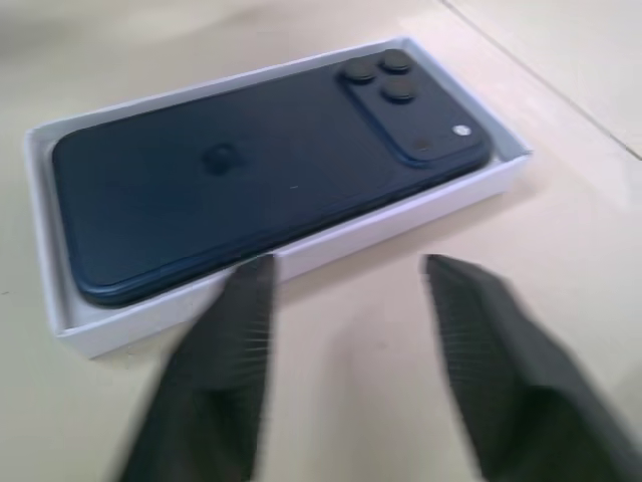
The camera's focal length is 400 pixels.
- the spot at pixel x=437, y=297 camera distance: 0.095 m.
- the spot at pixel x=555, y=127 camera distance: 0.217 m.
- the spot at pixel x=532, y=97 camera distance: 0.231 m.
